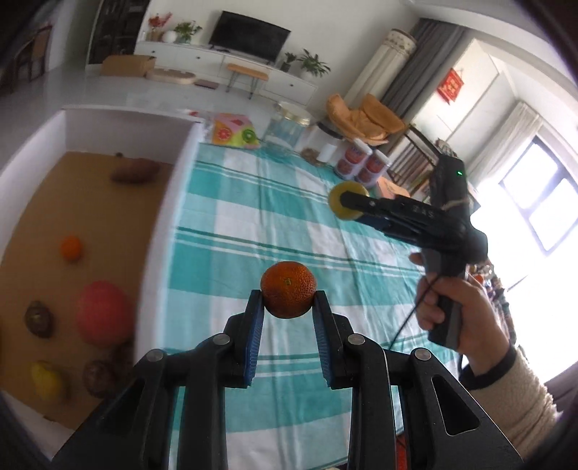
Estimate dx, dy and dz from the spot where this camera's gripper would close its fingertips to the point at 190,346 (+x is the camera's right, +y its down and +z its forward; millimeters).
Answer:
(-110, 89, 89)

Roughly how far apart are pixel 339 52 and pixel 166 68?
82.42 inches

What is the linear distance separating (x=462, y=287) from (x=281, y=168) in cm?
45.2

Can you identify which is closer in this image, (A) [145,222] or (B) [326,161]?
(A) [145,222]

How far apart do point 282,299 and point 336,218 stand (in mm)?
405

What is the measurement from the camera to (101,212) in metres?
0.245

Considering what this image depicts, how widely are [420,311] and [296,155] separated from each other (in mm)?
513

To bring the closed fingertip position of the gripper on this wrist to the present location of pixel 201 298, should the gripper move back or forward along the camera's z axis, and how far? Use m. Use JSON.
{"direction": "forward", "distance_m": 0.131}

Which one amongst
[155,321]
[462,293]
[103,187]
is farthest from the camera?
[103,187]

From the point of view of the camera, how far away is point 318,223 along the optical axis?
0.455 meters

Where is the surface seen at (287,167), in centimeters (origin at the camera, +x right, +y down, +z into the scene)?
(0.2, -17.7, 53.0)

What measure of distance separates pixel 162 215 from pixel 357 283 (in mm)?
346

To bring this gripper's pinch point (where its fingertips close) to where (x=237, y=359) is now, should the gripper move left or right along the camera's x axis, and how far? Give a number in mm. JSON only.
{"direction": "left", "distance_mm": 18}

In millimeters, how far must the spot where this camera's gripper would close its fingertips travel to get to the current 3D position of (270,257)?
220

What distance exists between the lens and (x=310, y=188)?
1.711ft

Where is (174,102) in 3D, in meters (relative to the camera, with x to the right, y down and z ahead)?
(-0.967, -1.186, 1.486)

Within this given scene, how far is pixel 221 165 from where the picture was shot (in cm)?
42.9

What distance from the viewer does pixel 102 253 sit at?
0.716 feet

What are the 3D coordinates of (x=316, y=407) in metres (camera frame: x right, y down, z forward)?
(0.040, 0.222, 0.232)

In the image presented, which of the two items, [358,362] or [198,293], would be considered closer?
[358,362]

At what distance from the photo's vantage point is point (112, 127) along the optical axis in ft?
0.868

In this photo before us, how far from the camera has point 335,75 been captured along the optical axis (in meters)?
2.244

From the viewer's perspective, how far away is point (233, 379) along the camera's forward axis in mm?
66

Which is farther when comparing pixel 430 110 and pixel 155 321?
pixel 430 110

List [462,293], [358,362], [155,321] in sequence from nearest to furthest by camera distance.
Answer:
[358,362] < [155,321] < [462,293]

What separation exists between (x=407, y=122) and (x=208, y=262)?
8.728ft

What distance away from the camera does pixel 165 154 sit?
341 millimetres
